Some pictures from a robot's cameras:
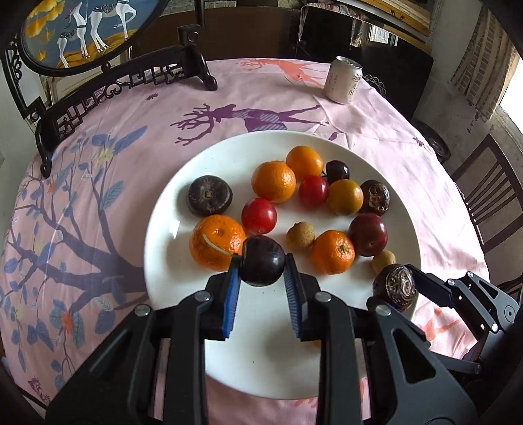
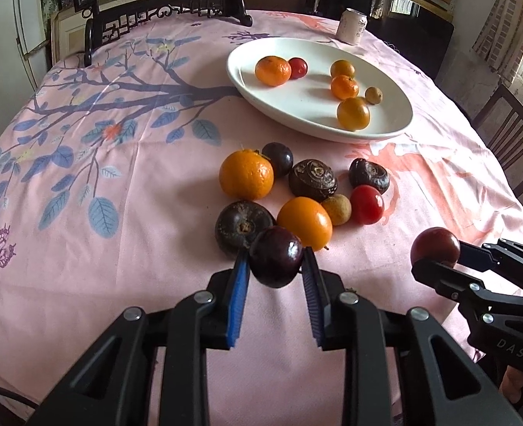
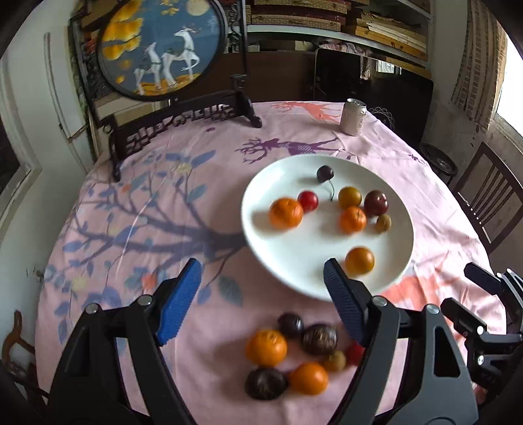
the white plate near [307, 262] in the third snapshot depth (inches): 9
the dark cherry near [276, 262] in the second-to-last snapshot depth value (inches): 4
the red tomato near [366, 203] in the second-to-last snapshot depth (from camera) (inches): 7
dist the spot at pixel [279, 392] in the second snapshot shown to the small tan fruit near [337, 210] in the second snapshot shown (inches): 5
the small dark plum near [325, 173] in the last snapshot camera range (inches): 12
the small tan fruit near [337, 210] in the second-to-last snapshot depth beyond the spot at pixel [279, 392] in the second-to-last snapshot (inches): 2
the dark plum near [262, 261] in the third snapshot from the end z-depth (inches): 4
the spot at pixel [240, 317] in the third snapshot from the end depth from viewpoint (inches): 6
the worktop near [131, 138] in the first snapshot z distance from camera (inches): 9
